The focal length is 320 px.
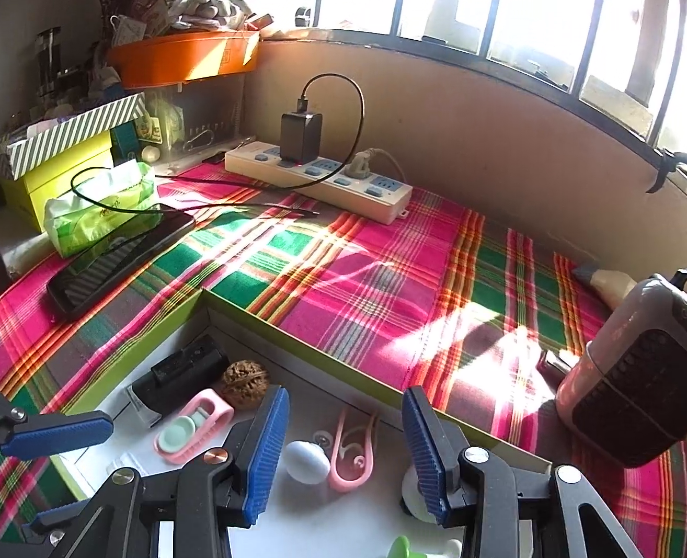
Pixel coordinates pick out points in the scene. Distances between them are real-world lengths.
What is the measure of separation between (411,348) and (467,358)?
0.045 meters

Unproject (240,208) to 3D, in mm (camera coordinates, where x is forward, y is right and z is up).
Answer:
(344, -115, 80)

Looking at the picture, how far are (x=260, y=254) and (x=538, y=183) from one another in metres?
0.387

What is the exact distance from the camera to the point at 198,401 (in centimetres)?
15.0

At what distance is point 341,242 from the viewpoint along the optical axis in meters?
0.309

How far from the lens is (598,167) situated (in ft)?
1.070

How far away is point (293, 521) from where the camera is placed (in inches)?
4.98

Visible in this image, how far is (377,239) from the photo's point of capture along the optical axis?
327 mm

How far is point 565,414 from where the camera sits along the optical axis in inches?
6.89

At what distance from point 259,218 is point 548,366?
1.021 feet

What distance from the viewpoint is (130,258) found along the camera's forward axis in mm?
244

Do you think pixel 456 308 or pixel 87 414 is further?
pixel 456 308

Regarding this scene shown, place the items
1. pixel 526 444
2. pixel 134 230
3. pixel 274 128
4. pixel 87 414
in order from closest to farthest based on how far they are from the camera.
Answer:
pixel 87 414, pixel 526 444, pixel 134 230, pixel 274 128

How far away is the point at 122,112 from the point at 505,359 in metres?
0.525

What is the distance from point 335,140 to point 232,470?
517mm

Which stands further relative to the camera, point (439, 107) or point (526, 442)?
point (439, 107)

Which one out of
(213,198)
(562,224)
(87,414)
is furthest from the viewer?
(562,224)

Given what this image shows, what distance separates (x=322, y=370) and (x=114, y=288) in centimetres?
19.9

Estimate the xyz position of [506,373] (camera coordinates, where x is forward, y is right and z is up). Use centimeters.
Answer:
(21.8, 12.6, -7.0)

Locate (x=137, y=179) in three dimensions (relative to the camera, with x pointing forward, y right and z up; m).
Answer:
(0.293, -0.226, 0.117)

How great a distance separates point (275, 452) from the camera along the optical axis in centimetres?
8.8

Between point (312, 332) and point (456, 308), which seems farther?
point (456, 308)

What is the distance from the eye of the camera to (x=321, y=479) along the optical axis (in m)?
0.136
